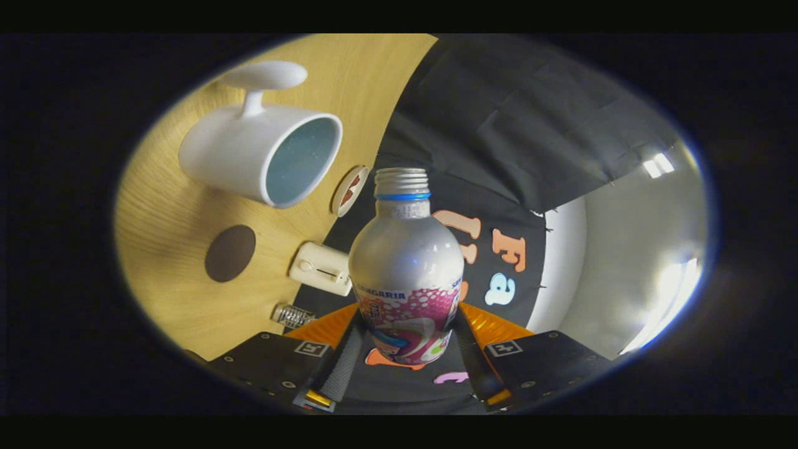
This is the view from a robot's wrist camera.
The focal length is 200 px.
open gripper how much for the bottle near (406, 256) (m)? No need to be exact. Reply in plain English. I'd put it at 0.06 metres.
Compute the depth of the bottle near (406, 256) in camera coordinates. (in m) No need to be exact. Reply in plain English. 0.09 metres from the camera.
